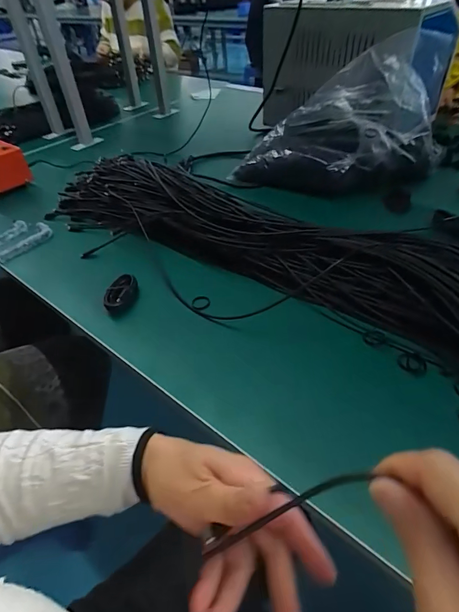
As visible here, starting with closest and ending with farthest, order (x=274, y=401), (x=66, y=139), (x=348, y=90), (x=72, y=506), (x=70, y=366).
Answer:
(x=72, y=506) < (x=274, y=401) < (x=70, y=366) < (x=348, y=90) < (x=66, y=139)

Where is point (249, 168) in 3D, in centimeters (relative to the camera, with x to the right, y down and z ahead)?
(4.5, -30.5, 79.7)

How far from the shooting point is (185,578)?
1.348 ft

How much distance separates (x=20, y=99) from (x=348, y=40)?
1351mm

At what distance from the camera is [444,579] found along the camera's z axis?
13.9cm

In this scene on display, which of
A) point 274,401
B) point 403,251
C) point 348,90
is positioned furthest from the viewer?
point 348,90

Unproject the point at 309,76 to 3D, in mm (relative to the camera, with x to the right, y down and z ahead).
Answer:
(198, -567, 892)

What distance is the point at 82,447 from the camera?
0.279m

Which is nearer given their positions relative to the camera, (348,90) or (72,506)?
(72,506)

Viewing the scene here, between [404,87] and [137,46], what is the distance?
1.533 metres

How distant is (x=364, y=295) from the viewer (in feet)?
1.593

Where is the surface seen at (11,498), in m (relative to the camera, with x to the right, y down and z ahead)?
(-0.164, 0.145, 0.271)

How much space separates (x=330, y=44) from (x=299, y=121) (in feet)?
0.628

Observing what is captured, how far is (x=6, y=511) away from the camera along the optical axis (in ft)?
0.886

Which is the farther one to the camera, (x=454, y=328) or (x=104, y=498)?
(x=454, y=328)

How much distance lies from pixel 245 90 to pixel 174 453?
1.392 meters

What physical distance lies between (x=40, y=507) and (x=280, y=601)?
0.184 metres

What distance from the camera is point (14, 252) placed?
653mm

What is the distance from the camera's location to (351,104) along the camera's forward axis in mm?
789

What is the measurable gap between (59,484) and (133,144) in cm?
102.3

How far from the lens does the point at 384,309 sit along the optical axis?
475 millimetres

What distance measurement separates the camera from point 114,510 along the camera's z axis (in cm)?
29.1

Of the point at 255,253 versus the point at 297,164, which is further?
the point at 297,164
